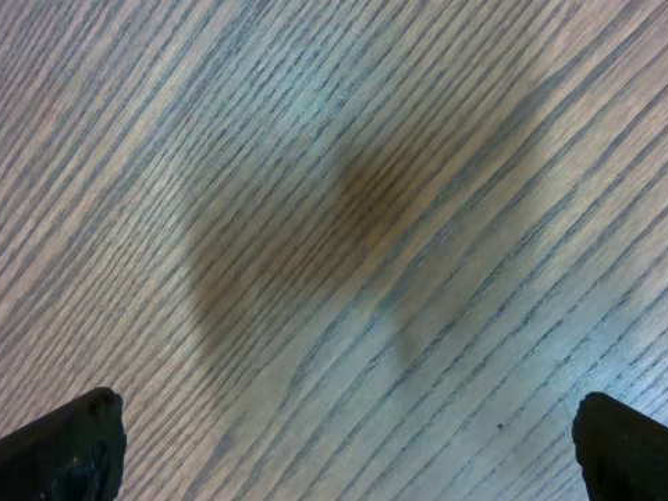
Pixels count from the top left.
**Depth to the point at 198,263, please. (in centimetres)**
15.9 cm

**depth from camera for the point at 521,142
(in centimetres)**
14.0 cm

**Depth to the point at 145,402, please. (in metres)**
0.174 m

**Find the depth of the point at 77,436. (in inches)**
3.2 in

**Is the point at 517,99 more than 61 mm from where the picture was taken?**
Yep

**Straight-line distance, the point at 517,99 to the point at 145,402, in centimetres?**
16.9 cm

